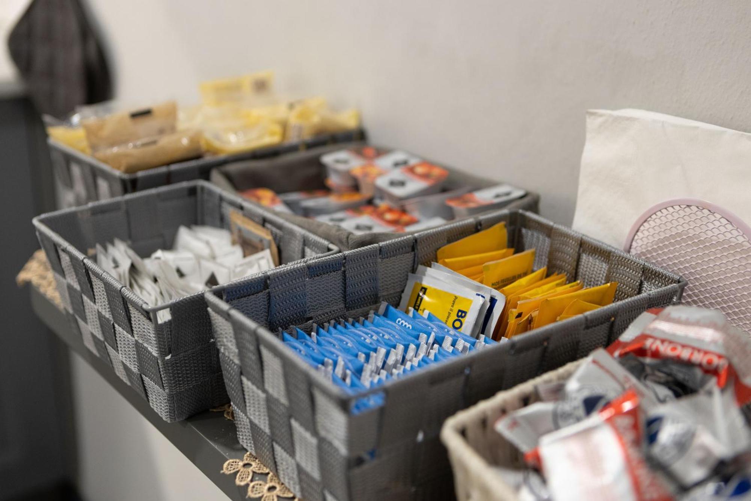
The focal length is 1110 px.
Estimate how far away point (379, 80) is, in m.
1.392
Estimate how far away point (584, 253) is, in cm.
106.8
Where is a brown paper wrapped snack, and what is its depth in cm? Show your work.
Location: (152, 151)
Edge pixels: (97, 159), (199, 143)
Apparent size = √((199 - 97)² + (159 - 143)²) = 103 px
Real size ≈ 12.1 cm
Distance from the camera = focal length · real size / apparent size = 1110 · 12.1 / 103 = 130.4 cm
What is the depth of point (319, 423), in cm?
86.6
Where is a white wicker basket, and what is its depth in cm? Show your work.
Location: (487, 441)
Edge pixels: (456, 492), (582, 359)
Apparent size = √((582 - 456)² + (492 - 359)²) = 183 px
Real size ≈ 13.9 cm
Distance from the camera = focal length · real size / apparent size = 1110 · 13.9 / 183 = 84.3 cm
